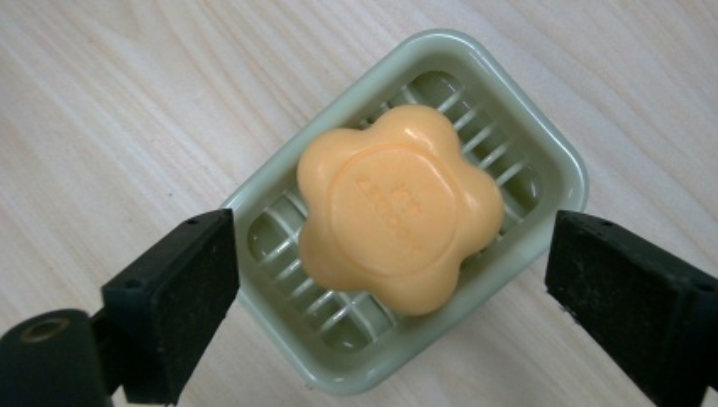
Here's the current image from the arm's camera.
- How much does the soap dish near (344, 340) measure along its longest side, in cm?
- 12.1 centimeters.
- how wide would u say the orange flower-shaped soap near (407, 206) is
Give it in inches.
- 2.3 inches.
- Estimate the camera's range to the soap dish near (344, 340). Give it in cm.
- 14.2 centimeters.
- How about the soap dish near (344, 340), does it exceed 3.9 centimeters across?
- Yes.
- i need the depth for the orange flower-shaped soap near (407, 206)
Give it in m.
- 0.107 meters.
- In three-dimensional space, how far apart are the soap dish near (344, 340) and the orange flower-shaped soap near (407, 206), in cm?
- 6.5 centimeters.
